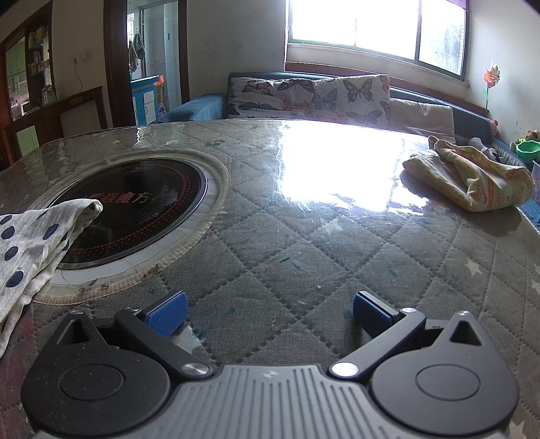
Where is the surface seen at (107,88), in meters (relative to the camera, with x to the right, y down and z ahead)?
(-1.541, -1.279, 1.839)

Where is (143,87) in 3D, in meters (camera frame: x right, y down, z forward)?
(-1.597, -1.706, 2.660)

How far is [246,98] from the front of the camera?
1.625 metres

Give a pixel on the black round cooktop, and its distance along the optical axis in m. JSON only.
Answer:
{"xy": [133, 215], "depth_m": 0.238}

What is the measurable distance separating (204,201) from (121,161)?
0.215m

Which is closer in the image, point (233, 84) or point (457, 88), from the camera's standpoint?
point (233, 84)

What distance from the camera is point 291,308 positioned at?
154 mm

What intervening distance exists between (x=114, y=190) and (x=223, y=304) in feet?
0.745

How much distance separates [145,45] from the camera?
2975 mm

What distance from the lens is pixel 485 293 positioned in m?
0.152

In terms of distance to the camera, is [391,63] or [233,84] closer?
[233,84]

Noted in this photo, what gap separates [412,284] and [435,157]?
0.278 m

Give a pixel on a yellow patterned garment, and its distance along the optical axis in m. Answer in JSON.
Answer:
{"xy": [472, 174], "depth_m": 0.273}

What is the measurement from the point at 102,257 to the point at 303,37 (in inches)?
108.20

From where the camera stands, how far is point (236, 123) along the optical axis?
1.667 feet

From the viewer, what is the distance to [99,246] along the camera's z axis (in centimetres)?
19.9

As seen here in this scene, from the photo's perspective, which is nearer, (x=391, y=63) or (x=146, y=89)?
(x=391, y=63)

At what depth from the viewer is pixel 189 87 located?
185.4cm

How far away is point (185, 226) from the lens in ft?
0.728

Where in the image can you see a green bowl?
[529, 150]
